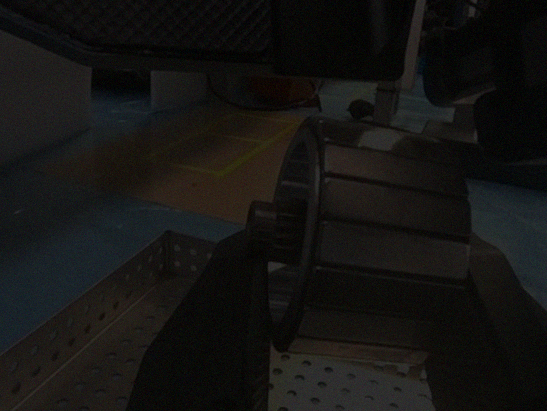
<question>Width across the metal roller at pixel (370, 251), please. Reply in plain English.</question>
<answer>The breadth of the metal roller at pixel (370, 251) is about 3.5 cm.</answer>
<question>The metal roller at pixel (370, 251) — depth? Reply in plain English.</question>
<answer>The metal roller at pixel (370, 251) has a depth from the camera of 7.0 cm.</answer>
